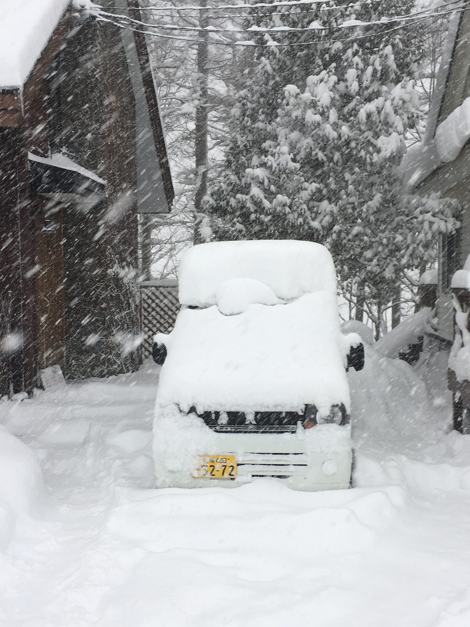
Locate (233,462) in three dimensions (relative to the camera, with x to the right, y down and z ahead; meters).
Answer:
(-0.01, 1.06, 4.56)

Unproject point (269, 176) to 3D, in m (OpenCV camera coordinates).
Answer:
(0.64, -2.54, 11.97)

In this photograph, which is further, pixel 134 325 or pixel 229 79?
pixel 229 79

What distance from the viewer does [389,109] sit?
1128 cm

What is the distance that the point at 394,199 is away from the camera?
12135mm

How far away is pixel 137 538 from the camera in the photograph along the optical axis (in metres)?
4.11

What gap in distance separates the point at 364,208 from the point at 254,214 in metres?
2.03

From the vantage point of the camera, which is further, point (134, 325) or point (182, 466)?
point (134, 325)

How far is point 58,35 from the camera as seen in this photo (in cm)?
796

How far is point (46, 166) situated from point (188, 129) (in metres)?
14.9

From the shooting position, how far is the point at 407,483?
5.38 meters

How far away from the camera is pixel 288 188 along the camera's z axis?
11.9m

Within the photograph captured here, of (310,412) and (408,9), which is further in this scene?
(408,9)

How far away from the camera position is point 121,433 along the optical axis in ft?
21.6

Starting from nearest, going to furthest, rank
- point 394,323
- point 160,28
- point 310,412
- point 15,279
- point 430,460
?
point 310,412 → point 430,460 → point 15,279 → point 160,28 → point 394,323

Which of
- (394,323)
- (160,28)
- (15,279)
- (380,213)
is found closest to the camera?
(15,279)

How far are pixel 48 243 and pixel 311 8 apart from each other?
638cm

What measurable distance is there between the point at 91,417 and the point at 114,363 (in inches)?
158

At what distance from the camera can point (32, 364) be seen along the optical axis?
27.6 feet

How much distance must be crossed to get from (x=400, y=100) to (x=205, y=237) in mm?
4871

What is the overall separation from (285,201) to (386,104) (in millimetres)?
2421

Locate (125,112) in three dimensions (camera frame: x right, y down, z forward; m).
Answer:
(-2.11, -3.87, 12.60)

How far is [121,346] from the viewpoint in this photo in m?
11.5
